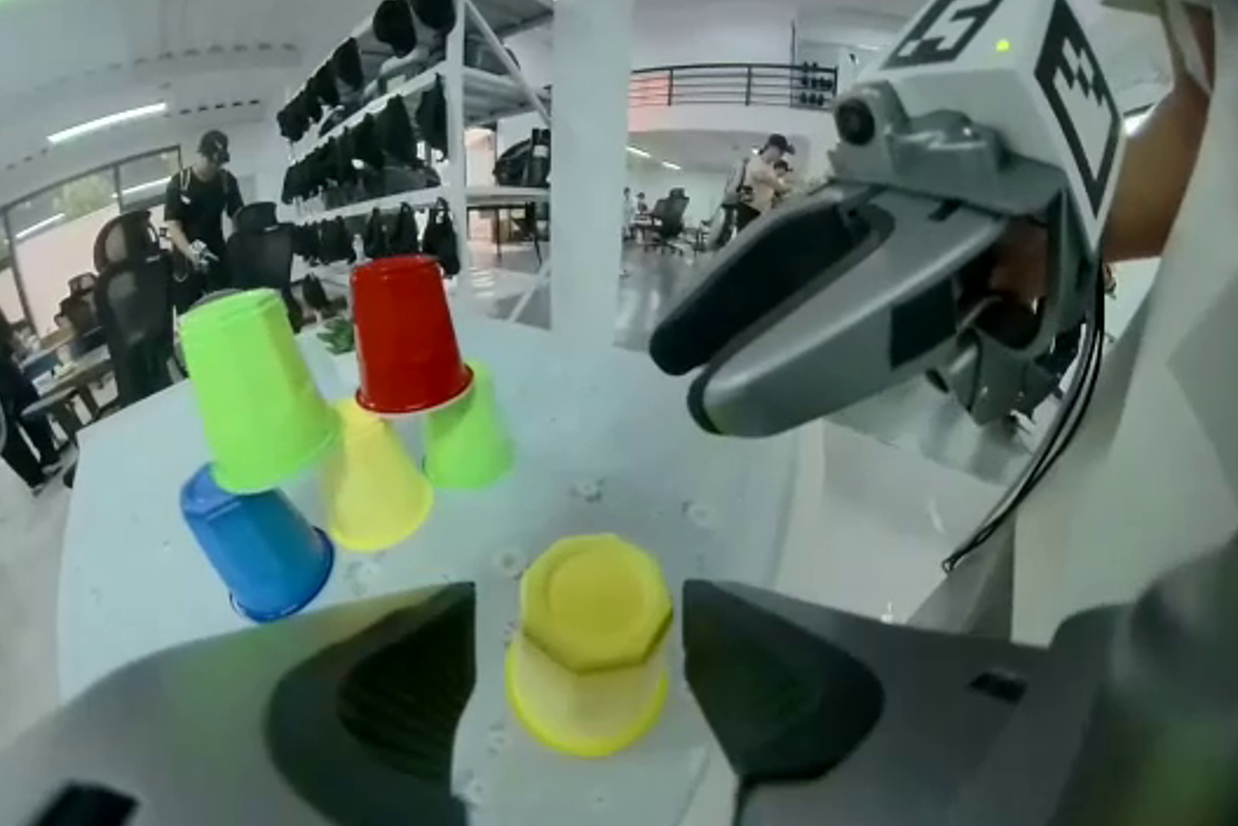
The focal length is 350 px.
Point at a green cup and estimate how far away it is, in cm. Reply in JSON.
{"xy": [467, 444], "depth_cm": 23.2}
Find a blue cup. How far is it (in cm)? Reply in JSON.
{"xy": [275, 562], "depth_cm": 14.1}
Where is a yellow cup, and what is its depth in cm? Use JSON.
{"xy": [587, 674], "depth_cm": 8.1}
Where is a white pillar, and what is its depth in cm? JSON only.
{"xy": [603, 116], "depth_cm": 110.3}
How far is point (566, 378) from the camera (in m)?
0.398
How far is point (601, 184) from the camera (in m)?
1.247
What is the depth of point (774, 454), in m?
0.283
